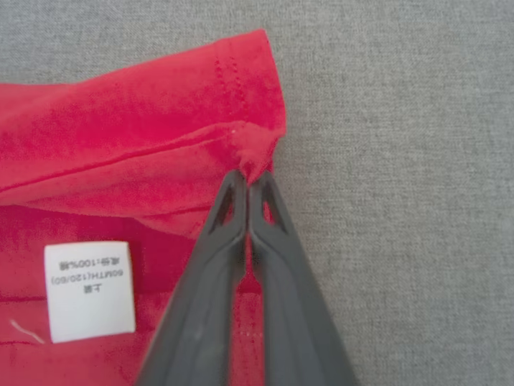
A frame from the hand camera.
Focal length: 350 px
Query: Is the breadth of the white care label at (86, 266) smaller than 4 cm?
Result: yep
